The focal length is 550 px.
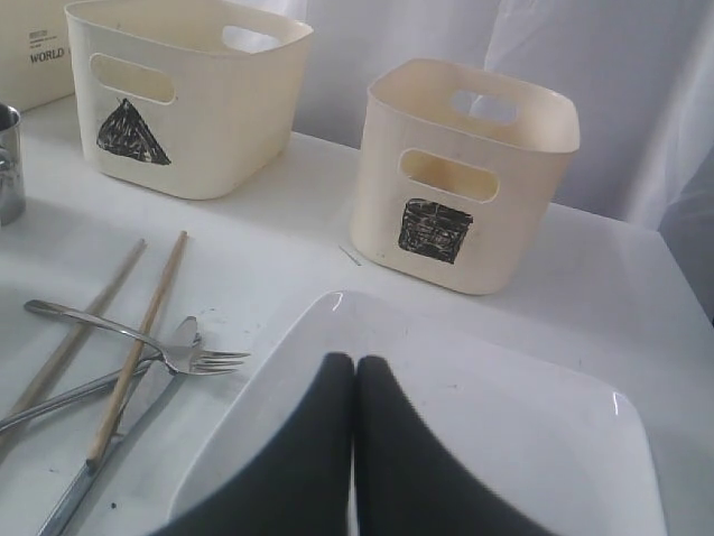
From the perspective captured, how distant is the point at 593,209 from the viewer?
0.777 meters

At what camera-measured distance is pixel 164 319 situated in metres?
0.391

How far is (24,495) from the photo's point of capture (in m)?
0.272

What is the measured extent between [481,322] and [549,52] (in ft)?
1.361

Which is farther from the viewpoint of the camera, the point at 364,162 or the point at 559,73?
the point at 559,73

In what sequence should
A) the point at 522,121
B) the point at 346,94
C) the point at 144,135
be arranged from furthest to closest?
the point at 346,94, the point at 522,121, the point at 144,135

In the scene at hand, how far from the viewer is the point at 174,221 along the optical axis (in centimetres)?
50.4

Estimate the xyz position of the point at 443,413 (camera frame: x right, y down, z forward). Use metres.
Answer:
(0.054, 0.091, 0.354)

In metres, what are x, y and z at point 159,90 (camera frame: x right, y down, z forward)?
(-0.177, -0.160, 0.493)

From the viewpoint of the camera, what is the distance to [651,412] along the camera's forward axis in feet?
1.268

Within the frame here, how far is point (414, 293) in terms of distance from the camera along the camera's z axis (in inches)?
18.28

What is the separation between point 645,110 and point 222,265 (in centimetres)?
56.5

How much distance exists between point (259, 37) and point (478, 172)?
35.5 centimetres

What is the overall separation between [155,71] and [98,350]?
9.28 inches

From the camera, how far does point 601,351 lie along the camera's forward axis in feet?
1.430

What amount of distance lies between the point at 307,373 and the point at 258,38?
1.532ft

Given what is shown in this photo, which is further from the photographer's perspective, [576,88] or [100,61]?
[576,88]

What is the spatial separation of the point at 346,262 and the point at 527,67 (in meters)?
0.394

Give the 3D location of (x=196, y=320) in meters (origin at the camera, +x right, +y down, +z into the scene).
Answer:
(-0.114, 0.037, 0.394)

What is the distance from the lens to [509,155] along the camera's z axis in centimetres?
38.4

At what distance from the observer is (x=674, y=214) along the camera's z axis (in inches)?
27.83

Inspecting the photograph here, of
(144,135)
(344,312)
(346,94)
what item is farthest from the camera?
(346,94)
